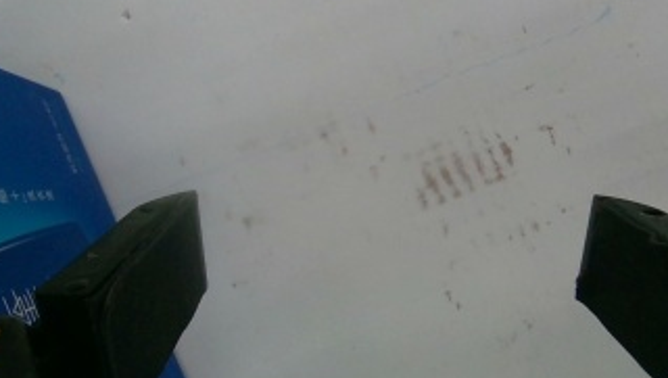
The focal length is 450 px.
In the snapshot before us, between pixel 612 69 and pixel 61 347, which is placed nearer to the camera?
pixel 61 347

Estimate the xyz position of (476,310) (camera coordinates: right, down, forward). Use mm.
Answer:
(98, 83, 309)

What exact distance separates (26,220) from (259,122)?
142 millimetres

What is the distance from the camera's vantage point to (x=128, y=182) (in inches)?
11.74

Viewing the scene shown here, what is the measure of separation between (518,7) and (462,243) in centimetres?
16.6

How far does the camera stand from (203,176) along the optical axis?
300mm

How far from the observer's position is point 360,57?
30.2cm

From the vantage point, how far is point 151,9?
296 mm

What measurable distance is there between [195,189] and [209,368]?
0.393 feet

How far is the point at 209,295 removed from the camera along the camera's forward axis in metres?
0.302

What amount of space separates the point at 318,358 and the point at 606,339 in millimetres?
203

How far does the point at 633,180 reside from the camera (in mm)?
311

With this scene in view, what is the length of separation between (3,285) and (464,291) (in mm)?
256

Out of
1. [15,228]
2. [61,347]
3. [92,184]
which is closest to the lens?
[61,347]

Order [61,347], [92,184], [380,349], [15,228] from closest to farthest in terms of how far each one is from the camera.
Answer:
[61,347] < [15,228] < [92,184] < [380,349]

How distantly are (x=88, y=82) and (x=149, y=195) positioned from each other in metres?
0.083

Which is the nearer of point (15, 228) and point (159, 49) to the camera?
point (15, 228)

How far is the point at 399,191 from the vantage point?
12.00 inches

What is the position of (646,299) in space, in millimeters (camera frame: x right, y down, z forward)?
(54, 19, 77)

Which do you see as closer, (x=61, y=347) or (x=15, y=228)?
(x=61, y=347)

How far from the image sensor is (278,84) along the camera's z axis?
0.300 m

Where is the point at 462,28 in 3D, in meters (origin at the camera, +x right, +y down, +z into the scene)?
(0.087, -0.109, 0.304)

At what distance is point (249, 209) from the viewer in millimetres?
301
